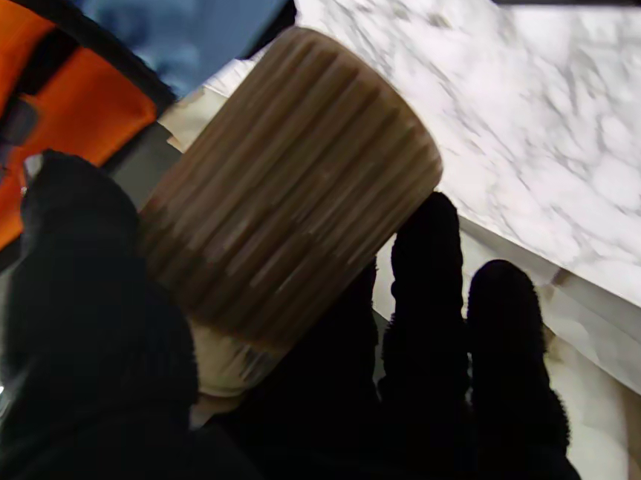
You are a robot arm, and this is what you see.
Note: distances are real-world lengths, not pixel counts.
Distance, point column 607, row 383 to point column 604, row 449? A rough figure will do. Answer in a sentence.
The straight-line distance between point column 607, row 383 and point column 604, row 449 is 9 cm.

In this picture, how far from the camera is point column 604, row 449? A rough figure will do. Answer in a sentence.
Point column 604, row 449 sits 51 cm from the camera.

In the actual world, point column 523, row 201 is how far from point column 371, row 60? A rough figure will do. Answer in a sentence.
As the crow flies, point column 523, row 201 to point column 371, row 60 is 17 cm.

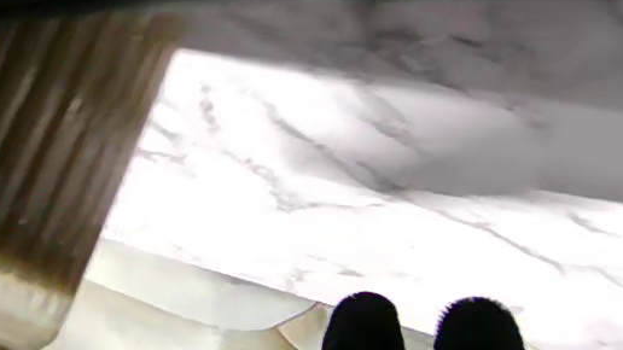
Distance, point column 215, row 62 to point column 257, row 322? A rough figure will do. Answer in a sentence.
The straight-line distance between point column 215, row 62 and point column 257, row 322 is 49 cm.

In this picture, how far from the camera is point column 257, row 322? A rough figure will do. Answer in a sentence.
Point column 257, row 322 sits 62 cm from the camera.

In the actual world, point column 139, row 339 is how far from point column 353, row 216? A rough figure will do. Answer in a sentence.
As the crow flies, point column 139, row 339 to point column 353, row 216 is 47 cm.

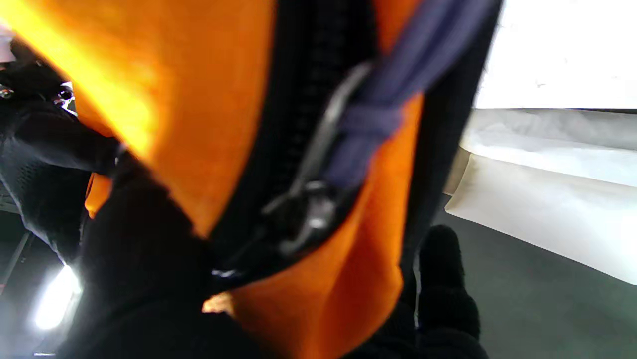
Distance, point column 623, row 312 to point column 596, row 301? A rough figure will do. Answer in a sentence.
The straight-line distance between point column 623, row 312 and point column 596, row 301 is 3 cm.

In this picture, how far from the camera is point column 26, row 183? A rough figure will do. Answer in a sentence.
Point column 26, row 183 sits 16 cm from the camera.

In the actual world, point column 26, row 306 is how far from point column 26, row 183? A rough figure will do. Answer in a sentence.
As the crow flies, point column 26, row 306 to point column 26, row 183 is 371 cm.

